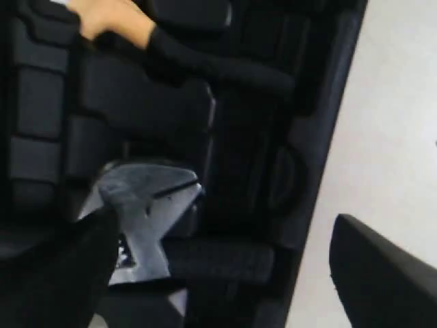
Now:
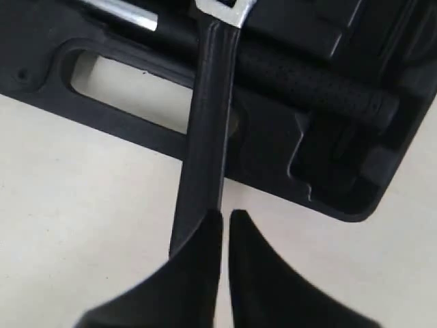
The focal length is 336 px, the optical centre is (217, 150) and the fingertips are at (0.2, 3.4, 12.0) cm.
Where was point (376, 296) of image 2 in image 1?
out of view
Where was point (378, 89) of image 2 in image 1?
[250, 244]
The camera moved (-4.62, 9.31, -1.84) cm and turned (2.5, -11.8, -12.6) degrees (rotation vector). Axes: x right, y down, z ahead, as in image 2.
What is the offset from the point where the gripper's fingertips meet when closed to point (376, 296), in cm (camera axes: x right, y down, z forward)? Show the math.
In image 1: out of view, so can't triangulate
Depth by eye ≈ 23.1 cm
Right of the camera = (x - centre x) * depth / focal length = (376 - 217) * 23.1 / 336 = 10.9 cm
Down from the camera = (y - centre y) * depth / focal length = (296 - 150) * 23.1 / 336 = 10.0 cm
From the fingertips = (right, down, depth) - fingertips = (10.9, 10.0, 23.1) - (0.2, 3.4, 12.0) = (10.7, 6.6, 11.1) cm
Between the fingers? no
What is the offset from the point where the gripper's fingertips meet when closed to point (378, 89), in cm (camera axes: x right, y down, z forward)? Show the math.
In image 1: (250, 244)
Lens distortion: small
Corrected for the turn = (250, 244) rotated by (-2.5, 11.8, 12.6) degrees = (298, 277)
Parallax in y = 277 - 89 = 188 px
Pixels from centre = 277 - 150 = 127 px
Depth = (focal length * move down - pixels from centre * move ahead) / parallax = (336 * 9.31 - 127 * (-1.84)) / 188 = (3128.16 - (-233.68)) / 188 = 3361.84 / 188 = 17.9 cm
Right of the camera = (x - centre x) * depth / focal length = (378 - 217) * 17.9 / 336 = 8.6 cm
Down from the camera = (y - centre y) * depth / focal length = (89 - 150) * 17.9 / 336 = -3.2 cm
From the fingertips = (right, down, depth) - fingertips = (8.6, -3.2, 17.9) - (0.2, 3.4, 12.0) = (8.4, -6.6, 5.9) cm
Between the fingers? no
